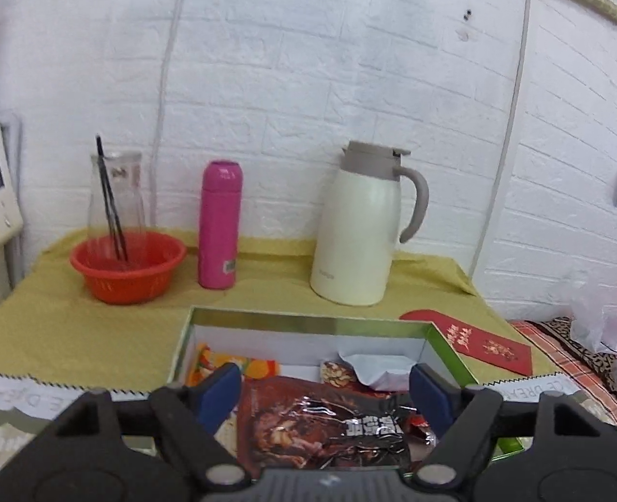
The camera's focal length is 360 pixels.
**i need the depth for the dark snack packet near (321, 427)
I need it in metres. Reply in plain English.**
The z-distance from the camera to the dark snack packet near (321, 427) is 0.238 m.

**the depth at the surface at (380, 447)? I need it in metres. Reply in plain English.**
Measured from the camera, the surface at (380, 447) is 0.225 m away.

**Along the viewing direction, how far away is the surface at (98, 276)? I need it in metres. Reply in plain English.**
The distance between the lens and the surface at (98, 276) is 0.413 m.

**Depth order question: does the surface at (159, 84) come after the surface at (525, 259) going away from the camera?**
No

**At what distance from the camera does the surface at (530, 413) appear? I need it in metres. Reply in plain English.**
Measured from the camera, the surface at (530, 413) is 0.078 m away.

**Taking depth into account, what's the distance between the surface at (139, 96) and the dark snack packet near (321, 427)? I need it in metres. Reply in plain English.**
The surface at (139, 96) and the dark snack packet near (321, 427) are 0.555 m apart.

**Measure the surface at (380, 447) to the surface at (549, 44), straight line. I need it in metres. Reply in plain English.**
From the surface at (380, 447) to the surface at (549, 44) it is 0.863 m.

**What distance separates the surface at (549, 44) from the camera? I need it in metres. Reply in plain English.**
The distance between the camera and the surface at (549, 44) comes out to 0.581 m.

